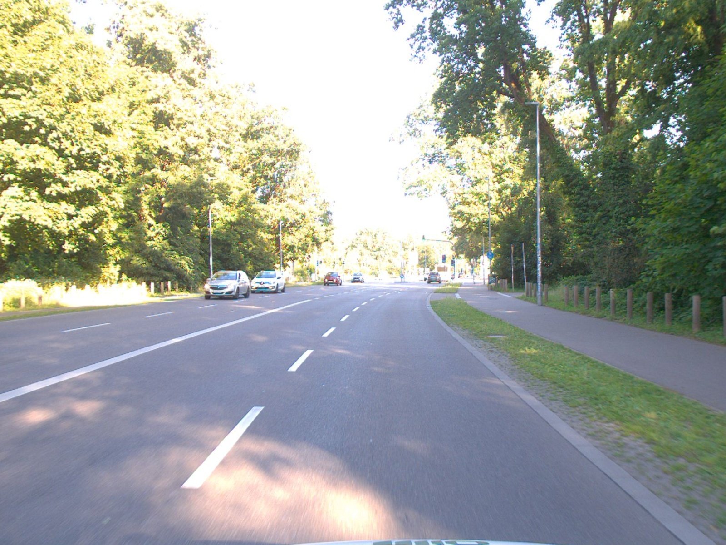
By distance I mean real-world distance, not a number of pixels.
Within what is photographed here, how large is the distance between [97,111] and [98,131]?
2322mm

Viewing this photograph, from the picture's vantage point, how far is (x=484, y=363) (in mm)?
12348

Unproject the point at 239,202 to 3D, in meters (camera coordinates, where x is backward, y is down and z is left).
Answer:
(-69.06, -6.22, 11.57)

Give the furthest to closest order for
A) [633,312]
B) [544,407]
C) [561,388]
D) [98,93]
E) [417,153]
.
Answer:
[417,153], [98,93], [633,312], [561,388], [544,407]

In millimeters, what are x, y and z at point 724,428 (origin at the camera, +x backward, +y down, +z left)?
(-6816, 1412, -3425)

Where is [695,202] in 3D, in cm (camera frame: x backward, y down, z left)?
(-1676, -155, -775)

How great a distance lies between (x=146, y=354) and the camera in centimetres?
1307

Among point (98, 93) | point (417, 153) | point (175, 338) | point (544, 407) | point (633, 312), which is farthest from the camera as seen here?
point (417, 153)

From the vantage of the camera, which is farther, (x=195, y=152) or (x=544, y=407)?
(x=195, y=152)

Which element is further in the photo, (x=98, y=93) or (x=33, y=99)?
(x=98, y=93)

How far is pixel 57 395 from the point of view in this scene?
876cm

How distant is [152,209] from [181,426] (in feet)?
158

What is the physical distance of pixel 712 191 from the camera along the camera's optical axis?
54.9 ft

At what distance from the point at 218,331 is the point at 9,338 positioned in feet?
14.9

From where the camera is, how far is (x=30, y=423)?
7251mm

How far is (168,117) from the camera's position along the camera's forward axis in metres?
51.5

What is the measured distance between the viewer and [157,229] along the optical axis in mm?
51430

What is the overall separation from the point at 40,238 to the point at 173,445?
90.0 feet

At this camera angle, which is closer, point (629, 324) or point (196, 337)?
point (196, 337)

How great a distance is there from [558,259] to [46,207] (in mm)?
34551

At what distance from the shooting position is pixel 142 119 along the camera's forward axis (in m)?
42.2

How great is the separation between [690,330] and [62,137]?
22.7 metres

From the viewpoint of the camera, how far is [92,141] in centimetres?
2944
